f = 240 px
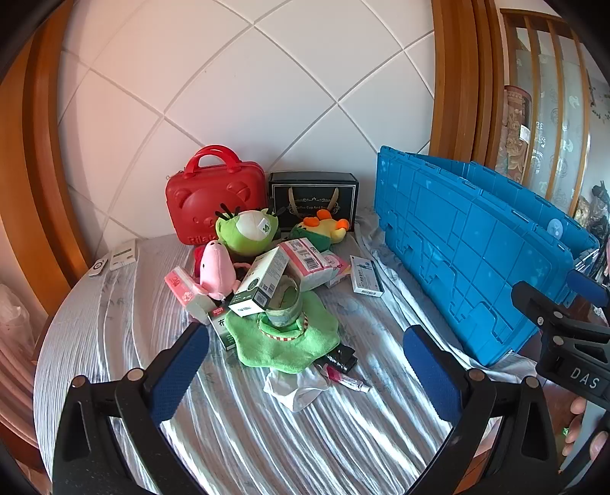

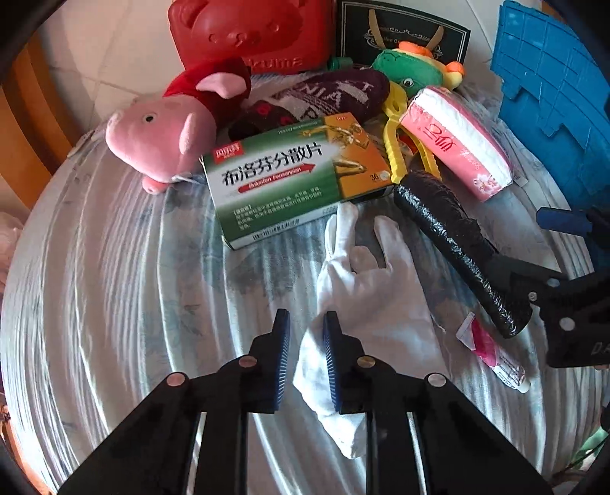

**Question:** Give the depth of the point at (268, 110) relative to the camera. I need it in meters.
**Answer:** 0.184 m.

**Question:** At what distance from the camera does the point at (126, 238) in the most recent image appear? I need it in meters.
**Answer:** 0.178 m.

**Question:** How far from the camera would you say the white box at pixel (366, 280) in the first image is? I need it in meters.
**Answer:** 0.524 m.

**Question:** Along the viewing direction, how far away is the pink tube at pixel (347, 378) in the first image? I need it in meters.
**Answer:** 0.343 m.

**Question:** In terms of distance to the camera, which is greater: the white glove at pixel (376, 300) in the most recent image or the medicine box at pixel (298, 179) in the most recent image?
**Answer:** The medicine box.

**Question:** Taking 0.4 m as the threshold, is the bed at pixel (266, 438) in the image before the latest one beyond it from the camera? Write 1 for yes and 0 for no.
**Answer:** 0

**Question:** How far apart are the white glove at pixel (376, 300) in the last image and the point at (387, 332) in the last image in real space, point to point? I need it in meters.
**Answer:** 0.021 m.

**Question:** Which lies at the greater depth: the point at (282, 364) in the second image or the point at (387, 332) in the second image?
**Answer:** The point at (387, 332) in the second image.

